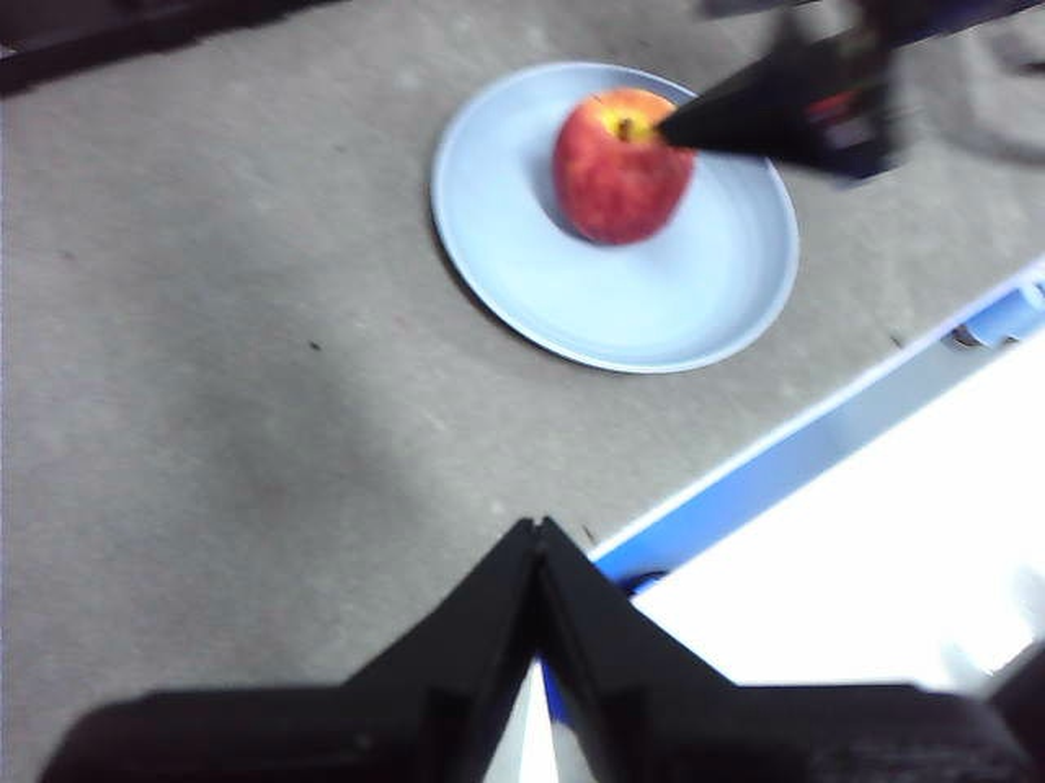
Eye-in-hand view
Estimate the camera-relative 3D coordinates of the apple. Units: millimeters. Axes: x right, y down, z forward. (43, -103, 360)
